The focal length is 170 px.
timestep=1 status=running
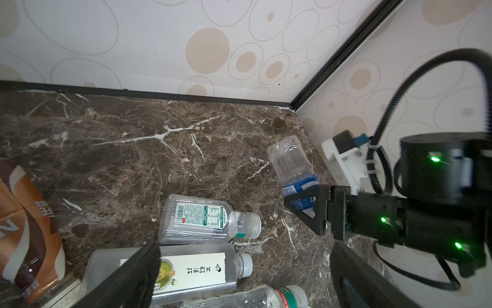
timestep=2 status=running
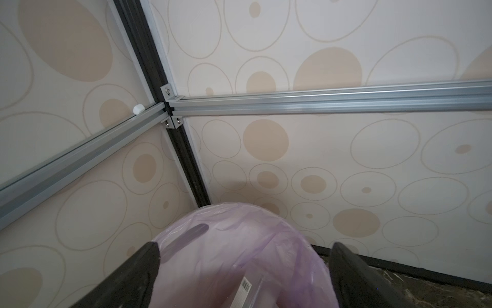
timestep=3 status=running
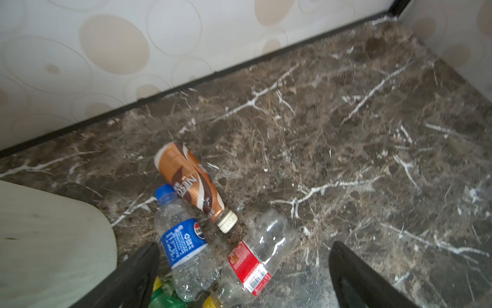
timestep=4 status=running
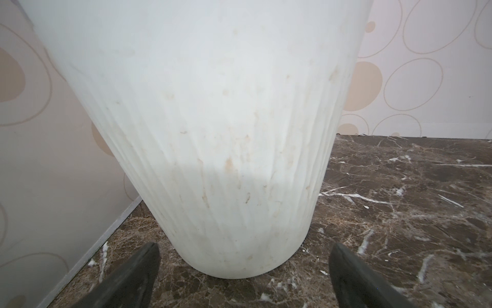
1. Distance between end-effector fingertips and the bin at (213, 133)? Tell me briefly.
About 63 mm from the bin at (213, 133).
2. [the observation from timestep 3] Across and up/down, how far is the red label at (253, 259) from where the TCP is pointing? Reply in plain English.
14 mm to the right and 132 mm down to line up with the red label at (253, 259).
